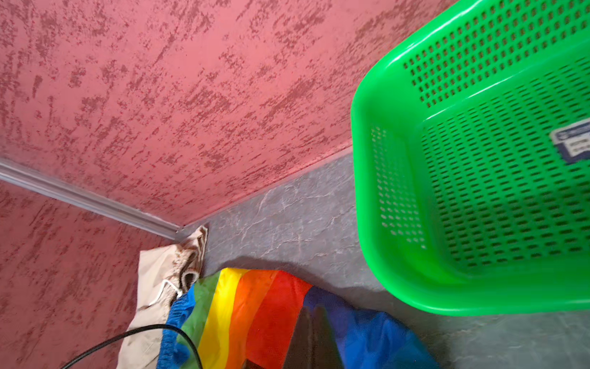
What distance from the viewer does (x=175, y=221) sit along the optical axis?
816 millimetres

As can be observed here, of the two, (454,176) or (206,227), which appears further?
(206,227)

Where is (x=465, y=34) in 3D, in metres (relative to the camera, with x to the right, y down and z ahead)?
(0.177, -0.145, 0.239)

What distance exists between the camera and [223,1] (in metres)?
0.266

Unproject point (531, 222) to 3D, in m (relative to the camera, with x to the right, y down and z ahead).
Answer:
(0.202, 0.030, 0.194)

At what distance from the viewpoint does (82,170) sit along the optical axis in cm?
60.3

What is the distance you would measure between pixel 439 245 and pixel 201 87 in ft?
1.196

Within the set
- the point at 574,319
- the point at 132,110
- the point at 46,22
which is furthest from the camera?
the point at 132,110

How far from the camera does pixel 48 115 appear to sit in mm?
453

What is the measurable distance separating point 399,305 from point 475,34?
0.277 meters

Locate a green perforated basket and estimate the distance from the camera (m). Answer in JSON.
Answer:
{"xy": [453, 301], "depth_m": 0.137}

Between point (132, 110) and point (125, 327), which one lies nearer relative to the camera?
point (132, 110)

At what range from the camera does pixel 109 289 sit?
691mm

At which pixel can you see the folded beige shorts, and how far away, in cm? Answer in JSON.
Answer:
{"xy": [155, 290], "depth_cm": 58.9}

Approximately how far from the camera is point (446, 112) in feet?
0.965

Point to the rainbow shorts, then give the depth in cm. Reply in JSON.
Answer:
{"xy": [252, 309], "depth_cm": 33.8}

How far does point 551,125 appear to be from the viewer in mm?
212

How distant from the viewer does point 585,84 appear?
20.7cm

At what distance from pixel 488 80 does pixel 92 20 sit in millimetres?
470

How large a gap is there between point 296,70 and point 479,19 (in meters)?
0.205
